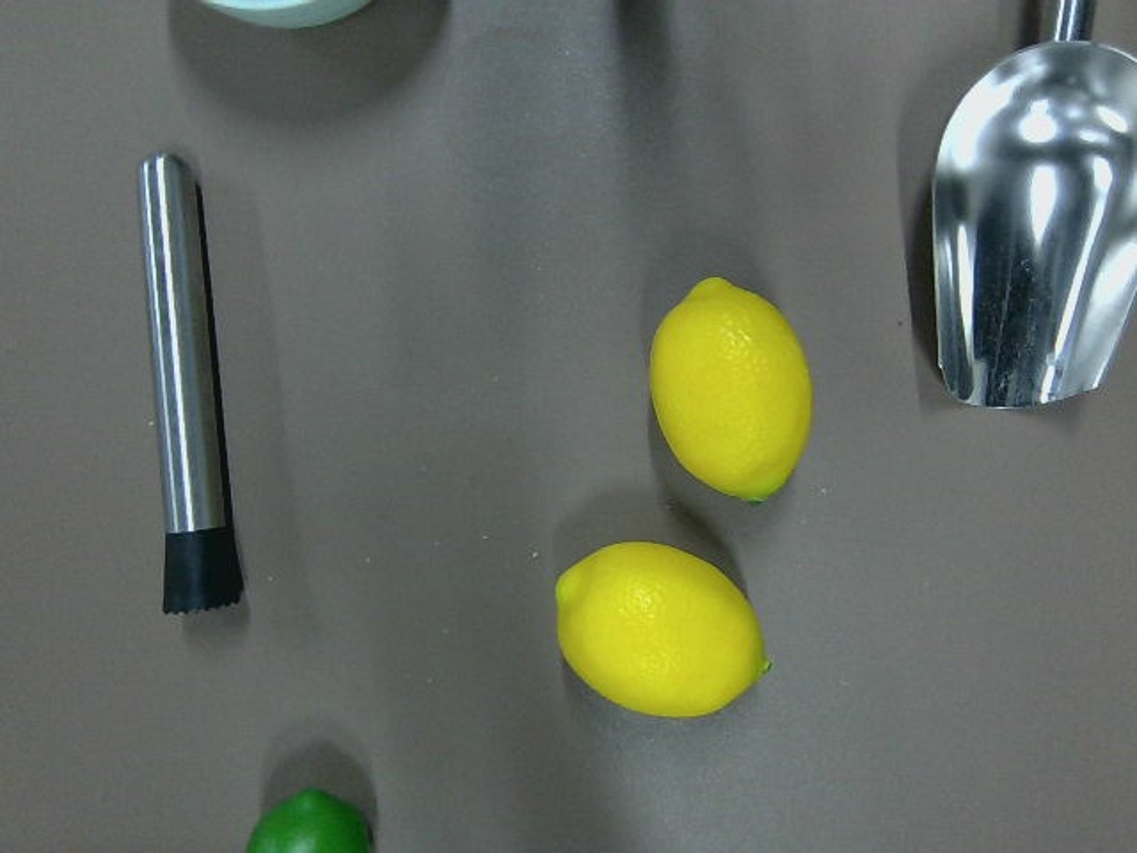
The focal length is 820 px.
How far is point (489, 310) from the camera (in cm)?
38.1
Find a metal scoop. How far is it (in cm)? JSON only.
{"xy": [1036, 167], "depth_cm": 34.5}
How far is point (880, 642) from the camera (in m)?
0.37
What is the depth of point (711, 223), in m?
0.38
